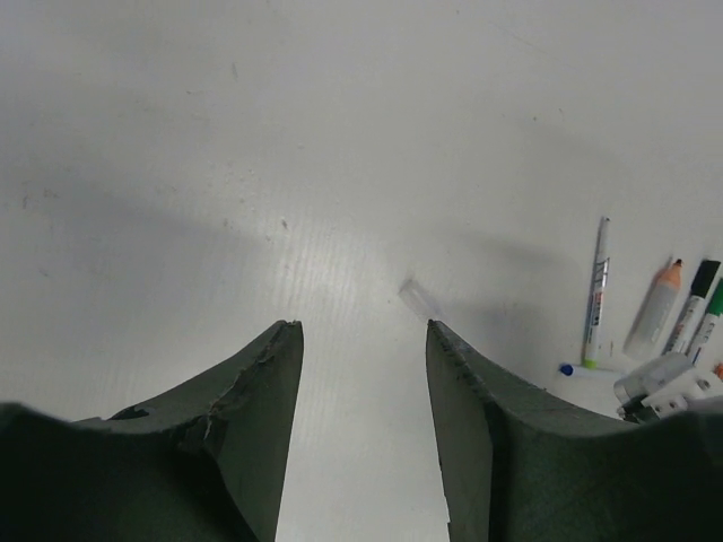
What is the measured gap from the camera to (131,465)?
4.9 cm

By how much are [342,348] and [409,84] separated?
0.183 meters

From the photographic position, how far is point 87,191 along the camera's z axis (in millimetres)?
232

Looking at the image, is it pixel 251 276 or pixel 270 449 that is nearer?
pixel 270 449

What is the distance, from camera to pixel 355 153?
286 mm

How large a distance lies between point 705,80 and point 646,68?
80 mm

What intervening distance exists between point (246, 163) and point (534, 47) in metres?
0.234

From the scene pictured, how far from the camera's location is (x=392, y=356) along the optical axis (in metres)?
0.317

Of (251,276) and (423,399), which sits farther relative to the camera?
(423,399)

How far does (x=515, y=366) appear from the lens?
36.3 centimetres

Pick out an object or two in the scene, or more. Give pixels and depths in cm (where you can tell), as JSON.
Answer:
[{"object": "pens", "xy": [595, 288], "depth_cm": 37.9}, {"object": "clear cap", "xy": [418, 299]}]

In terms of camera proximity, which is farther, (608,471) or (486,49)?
(486,49)

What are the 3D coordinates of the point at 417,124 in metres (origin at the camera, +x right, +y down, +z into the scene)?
(0.038, -0.102, 0.300)

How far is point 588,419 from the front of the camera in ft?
0.224

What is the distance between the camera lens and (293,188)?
0.897 feet

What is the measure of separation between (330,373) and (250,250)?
0.099 metres

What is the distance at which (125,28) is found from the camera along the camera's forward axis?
0.752 feet

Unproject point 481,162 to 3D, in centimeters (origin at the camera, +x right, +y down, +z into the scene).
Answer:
(8.8, -8.3, 32.3)
